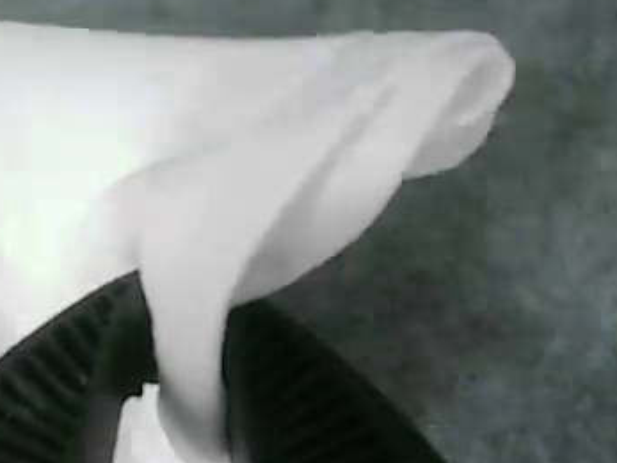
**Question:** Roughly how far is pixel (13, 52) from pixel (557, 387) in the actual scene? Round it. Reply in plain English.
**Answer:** They're about 12 cm apart.

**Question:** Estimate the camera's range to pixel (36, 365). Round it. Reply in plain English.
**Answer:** Close to 10 cm.

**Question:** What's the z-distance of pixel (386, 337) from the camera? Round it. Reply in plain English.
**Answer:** The camera is 17 cm from pixel (386, 337).

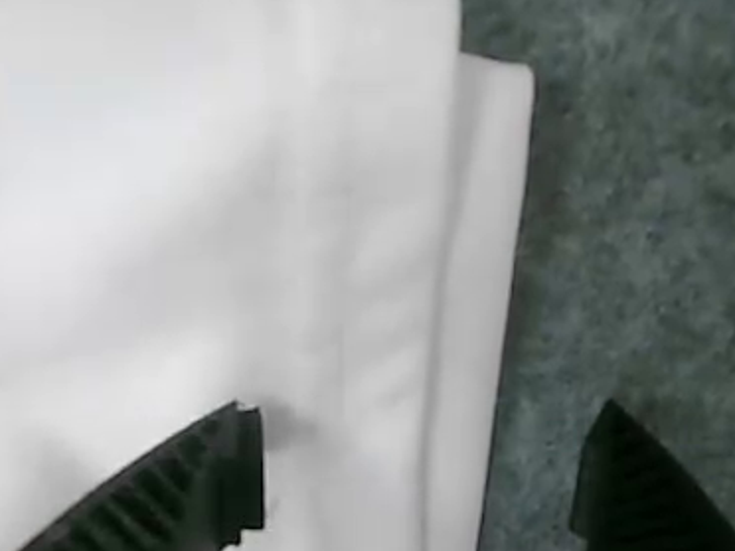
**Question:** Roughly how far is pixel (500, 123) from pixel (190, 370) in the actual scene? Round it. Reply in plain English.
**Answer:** They're about 5 cm apart.

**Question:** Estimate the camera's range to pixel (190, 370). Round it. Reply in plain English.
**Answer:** Close to 12 cm.

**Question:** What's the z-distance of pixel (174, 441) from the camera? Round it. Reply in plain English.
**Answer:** The camera is 11 cm from pixel (174, 441).

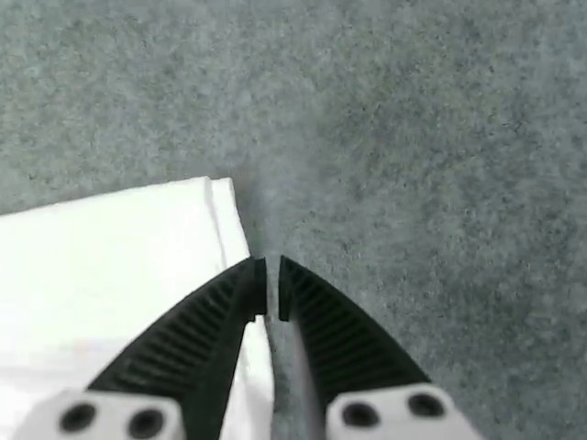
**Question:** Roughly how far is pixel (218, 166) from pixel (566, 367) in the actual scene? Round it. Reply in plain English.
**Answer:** They're about 17 cm apart.

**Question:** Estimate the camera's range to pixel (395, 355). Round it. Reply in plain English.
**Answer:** Close to 9 cm.

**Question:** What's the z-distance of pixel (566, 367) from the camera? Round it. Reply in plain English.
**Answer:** The camera is 18 cm from pixel (566, 367).

